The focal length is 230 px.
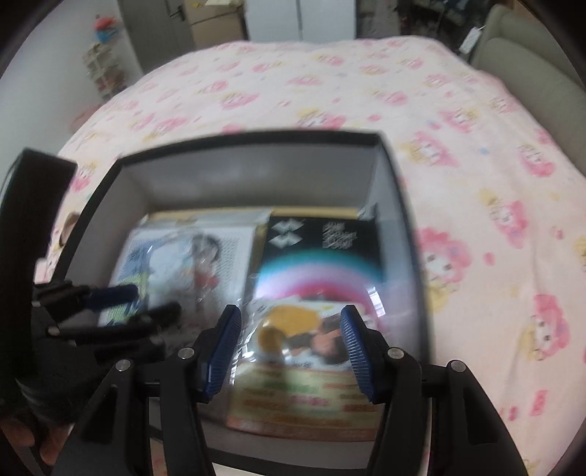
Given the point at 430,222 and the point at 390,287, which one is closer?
the point at 390,287

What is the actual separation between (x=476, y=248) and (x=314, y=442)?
0.784 ft

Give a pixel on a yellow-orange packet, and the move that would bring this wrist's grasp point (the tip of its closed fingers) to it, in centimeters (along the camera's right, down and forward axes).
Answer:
[304,385], offset (0.8, 5.0, -0.2)

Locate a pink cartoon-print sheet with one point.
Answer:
(476,147)

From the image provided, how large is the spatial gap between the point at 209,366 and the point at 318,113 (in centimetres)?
38.1

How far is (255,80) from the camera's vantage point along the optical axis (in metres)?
0.43

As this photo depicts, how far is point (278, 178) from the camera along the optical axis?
20.9 cm

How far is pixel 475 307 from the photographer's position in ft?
0.52

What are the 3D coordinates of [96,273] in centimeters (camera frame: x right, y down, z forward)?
(-20.4, 2.4, 17.3)

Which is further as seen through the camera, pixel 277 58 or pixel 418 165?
pixel 277 58

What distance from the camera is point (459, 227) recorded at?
19.9 centimetres

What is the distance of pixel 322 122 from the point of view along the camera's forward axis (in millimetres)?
314

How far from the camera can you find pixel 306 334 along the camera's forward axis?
0.14m

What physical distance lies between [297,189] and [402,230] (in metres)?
0.12

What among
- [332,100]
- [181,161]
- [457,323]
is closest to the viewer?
[457,323]

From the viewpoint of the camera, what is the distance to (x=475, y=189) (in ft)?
0.72

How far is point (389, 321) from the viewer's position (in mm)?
141

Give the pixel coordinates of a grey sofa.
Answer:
(531, 66)

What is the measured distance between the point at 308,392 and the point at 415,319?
8.1 cm

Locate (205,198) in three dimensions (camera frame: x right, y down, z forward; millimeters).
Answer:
(-95, -58, 237)
